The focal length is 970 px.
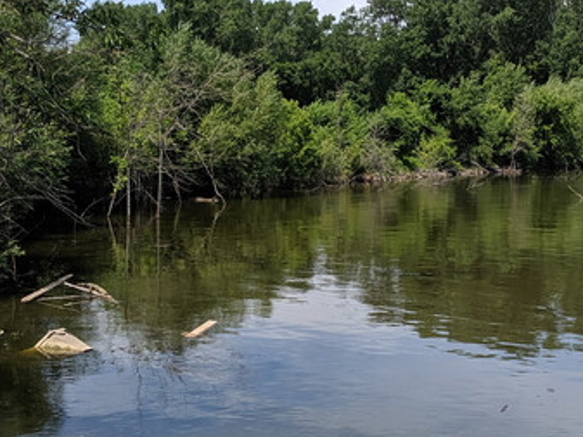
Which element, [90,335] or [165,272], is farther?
[165,272]

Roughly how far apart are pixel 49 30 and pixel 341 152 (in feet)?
144

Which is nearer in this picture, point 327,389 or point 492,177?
point 327,389

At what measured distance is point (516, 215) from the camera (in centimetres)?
4431

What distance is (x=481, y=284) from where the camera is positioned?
84.5 feet

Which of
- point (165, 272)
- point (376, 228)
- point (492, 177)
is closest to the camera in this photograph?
point (165, 272)

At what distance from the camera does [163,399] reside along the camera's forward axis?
15192 mm

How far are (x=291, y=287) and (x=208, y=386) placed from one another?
30.7ft

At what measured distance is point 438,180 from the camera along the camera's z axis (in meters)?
69.2

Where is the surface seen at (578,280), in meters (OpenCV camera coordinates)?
(7.65, 1.65, 26.27)

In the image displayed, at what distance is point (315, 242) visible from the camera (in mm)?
33999

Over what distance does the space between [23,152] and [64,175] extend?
12.0 m

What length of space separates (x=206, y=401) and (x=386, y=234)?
2225cm

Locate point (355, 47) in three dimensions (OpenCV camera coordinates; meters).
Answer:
(5.18, -13.94, 78.77)

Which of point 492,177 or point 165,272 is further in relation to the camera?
point 492,177

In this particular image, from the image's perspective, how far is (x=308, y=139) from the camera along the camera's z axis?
57.6m

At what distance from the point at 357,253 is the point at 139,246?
7377 mm

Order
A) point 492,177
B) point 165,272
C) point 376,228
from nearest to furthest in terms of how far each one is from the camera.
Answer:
1. point 165,272
2. point 376,228
3. point 492,177

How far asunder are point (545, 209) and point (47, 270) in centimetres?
2749

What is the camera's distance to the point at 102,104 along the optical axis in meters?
38.1

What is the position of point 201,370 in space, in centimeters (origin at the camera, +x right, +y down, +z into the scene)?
(-157, 265, 1697)

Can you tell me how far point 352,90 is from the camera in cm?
7593

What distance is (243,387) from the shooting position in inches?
627
